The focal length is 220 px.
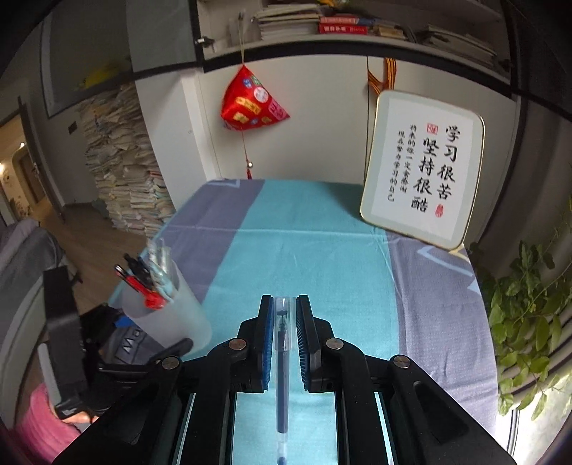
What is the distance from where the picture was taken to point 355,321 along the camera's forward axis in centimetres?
23.7

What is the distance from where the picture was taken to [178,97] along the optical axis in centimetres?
52.8

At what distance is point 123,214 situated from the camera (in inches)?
48.16

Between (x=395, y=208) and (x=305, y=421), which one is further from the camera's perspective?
(x=395, y=208)

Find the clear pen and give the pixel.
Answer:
(281, 358)

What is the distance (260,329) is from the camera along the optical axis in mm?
87

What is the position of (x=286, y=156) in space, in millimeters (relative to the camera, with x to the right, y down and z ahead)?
(7, -282, 664)

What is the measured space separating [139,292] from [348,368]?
0.702 ft

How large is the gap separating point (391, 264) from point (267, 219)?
0.731 ft

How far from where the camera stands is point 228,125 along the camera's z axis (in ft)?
1.82

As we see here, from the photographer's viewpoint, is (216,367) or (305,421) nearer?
(216,367)

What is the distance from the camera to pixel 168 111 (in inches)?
22.43

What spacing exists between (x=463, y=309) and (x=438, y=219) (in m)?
0.15

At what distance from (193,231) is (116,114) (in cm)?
94.0

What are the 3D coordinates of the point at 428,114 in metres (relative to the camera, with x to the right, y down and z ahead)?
(0.230, -0.207, 0.249)

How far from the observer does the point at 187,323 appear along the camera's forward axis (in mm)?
195

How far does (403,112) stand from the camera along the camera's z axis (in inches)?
10.68

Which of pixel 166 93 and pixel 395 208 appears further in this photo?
pixel 166 93

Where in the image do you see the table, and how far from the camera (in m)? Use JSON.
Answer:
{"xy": [304, 233], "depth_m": 0.357}
